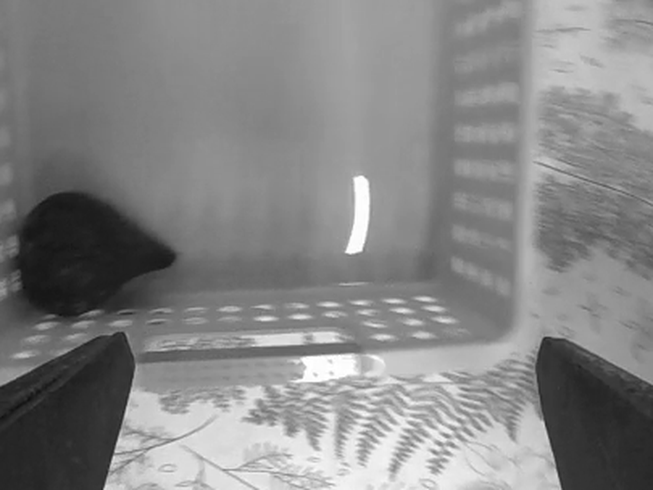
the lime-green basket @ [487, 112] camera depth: 28.7 cm
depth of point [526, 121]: 25.9 cm
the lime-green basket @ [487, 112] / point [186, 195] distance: 13.7 cm
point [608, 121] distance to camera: 34.0 cm
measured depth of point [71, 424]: 11.7 cm
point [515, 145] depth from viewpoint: 26.5 cm
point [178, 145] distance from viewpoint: 31.2 cm
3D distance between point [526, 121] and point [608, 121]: 10.5 cm
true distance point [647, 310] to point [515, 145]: 15.2 cm
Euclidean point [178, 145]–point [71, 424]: 21.1 cm
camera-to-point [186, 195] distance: 31.6 cm
